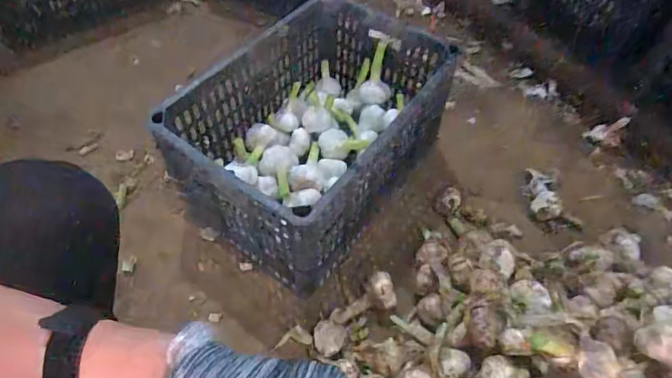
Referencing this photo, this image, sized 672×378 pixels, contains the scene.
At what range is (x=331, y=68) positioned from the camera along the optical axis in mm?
912

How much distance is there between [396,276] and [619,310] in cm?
31.6

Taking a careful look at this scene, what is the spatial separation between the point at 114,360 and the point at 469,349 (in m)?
0.466

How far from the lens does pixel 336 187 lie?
545mm

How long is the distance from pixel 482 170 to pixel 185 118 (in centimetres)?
77.8

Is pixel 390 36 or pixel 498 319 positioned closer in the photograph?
pixel 498 319

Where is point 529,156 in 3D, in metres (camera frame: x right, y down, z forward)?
(0.453, -0.076, 1.018)

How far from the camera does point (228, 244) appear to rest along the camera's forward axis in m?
0.744

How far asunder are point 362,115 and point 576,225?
442mm

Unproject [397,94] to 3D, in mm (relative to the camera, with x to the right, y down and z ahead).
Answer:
(117, -181, 824)

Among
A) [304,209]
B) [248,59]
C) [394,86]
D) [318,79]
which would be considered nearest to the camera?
[304,209]

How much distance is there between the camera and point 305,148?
2.687 ft

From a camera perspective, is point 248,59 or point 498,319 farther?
point 248,59

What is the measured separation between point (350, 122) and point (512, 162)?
450 millimetres

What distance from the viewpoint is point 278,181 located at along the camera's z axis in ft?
2.504

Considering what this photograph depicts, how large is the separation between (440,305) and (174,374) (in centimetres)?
45.5

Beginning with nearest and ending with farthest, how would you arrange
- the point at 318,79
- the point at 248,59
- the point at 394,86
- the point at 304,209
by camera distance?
the point at 304,209 → the point at 248,59 → the point at 394,86 → the point at 318,79

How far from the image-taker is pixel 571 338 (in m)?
0.461

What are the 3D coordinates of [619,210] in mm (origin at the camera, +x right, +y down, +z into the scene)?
(538, 41, 827)

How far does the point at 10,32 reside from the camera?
122.6 cm

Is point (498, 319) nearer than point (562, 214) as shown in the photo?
Yes

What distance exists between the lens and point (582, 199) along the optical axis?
0.869 metres

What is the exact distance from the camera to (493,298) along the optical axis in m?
0.562
